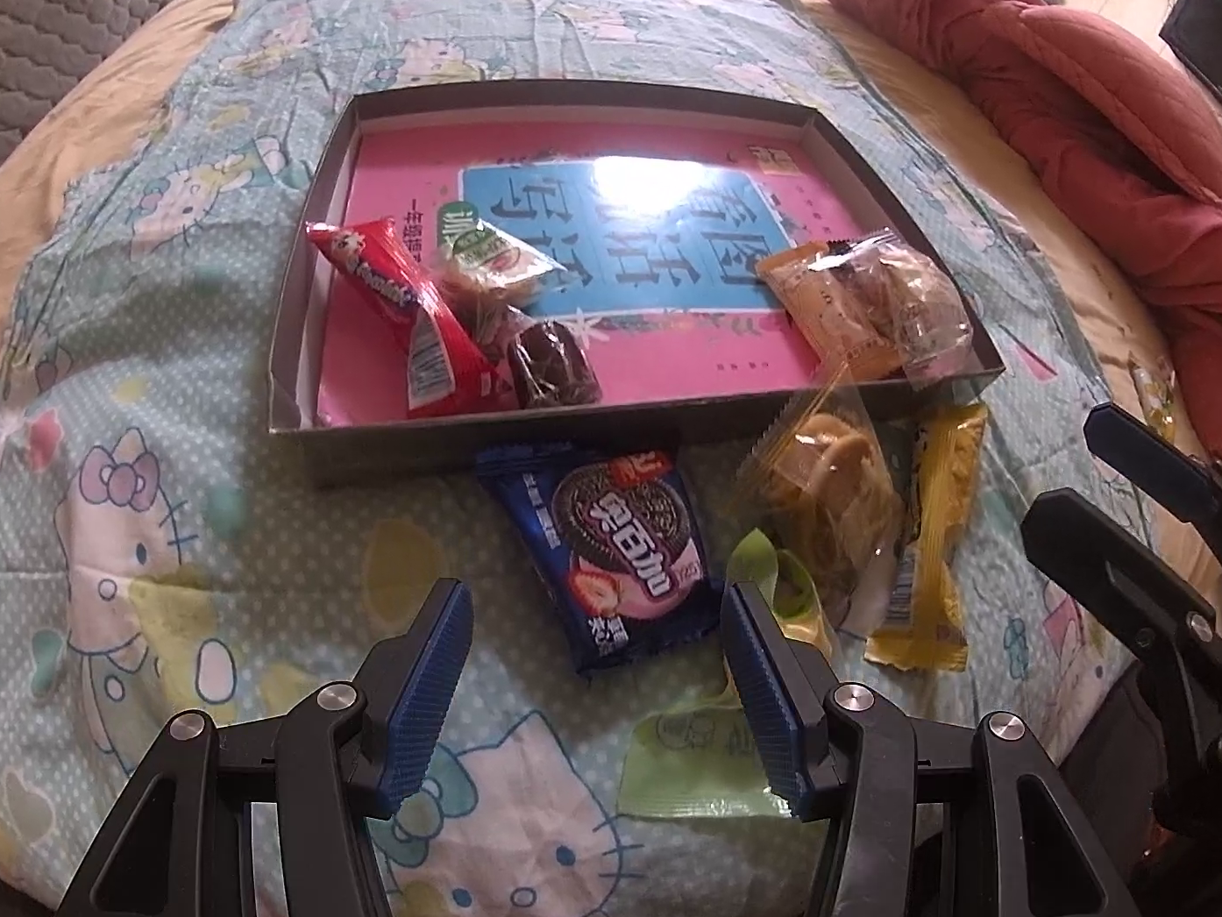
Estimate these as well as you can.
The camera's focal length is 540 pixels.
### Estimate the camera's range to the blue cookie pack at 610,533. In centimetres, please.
15.8 cm

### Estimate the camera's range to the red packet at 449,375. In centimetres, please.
16.5 cm

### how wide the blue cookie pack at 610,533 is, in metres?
0.049 m

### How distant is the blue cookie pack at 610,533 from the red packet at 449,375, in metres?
0.070 m

